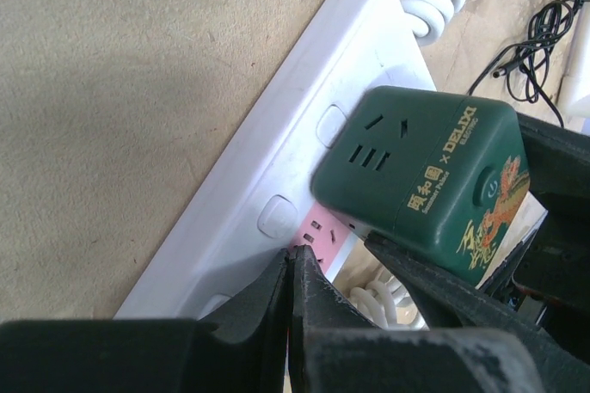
### How far would the fingers have to move in a straight line to touch the dark green cube plug? Reply in plain English.
Measured at the fingertips, my distance to the dark green cube plug is 2.4 inches.

